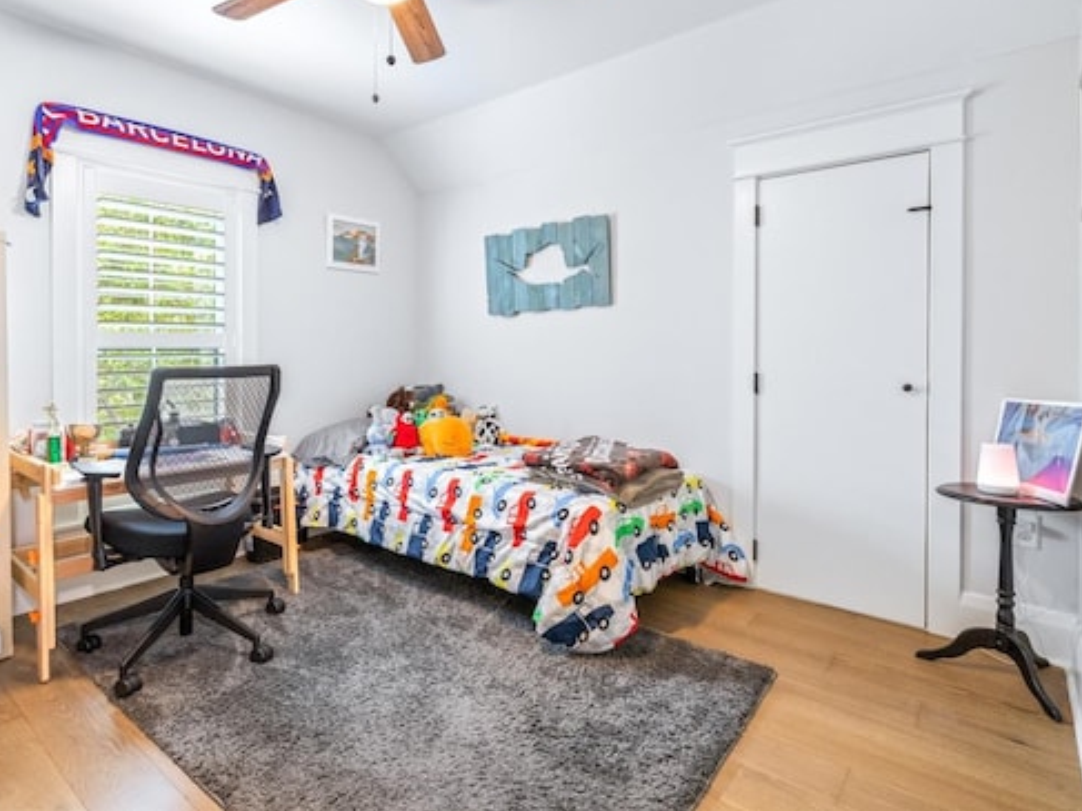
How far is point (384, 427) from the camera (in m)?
3.645
